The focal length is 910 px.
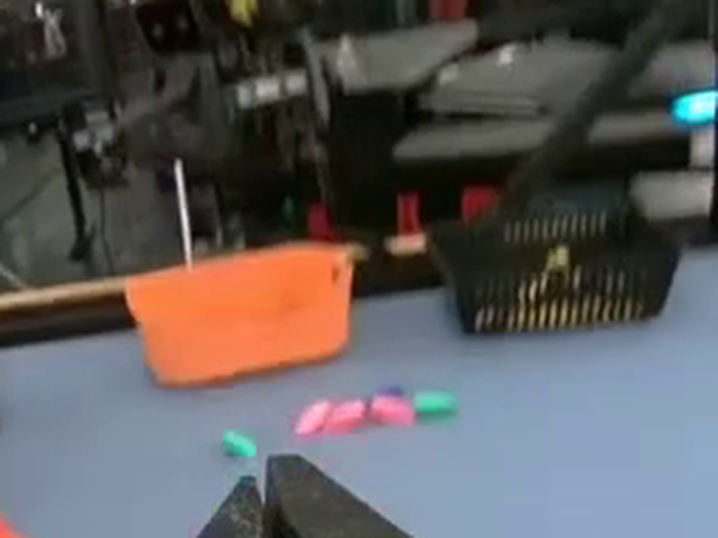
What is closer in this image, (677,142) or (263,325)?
(263,325)

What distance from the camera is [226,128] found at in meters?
0.602

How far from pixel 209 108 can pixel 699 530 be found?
1.197 ft

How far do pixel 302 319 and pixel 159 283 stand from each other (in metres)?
0.118

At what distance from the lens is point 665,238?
0.680m

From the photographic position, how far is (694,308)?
684mm

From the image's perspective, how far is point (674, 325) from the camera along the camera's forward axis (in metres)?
0.658

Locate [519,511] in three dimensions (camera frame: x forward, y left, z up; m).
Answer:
(0.446, -0.073, -0.114)

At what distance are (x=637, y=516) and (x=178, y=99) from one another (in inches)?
14.10

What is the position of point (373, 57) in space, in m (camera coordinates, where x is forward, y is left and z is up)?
(1.234, -0.010, 0.271)

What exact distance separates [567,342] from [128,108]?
12.81 inches

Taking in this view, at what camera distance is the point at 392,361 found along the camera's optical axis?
2.070ft

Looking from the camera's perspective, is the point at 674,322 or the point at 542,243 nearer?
the point at 674,322

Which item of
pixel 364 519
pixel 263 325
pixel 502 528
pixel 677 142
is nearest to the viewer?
pixel 364 519

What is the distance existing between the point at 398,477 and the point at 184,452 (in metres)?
0.129

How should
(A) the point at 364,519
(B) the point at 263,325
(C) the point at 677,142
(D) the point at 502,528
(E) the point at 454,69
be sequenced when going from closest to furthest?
(A) the point at 364,519 → (D) the point at 502,528 → (B) the point at 263,325 → (C) the point at 677,142 → (E) the point at 454,69

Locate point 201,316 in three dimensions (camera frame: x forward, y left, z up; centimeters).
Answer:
(67.9, 11.9, -3.6)

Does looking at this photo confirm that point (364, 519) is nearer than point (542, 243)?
Yes

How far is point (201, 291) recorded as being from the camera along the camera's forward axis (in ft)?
2.199

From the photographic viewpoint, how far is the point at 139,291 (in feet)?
2.158

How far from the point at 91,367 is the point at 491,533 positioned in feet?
1.189

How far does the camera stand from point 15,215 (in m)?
3.512

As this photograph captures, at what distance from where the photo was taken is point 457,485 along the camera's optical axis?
46.9cm
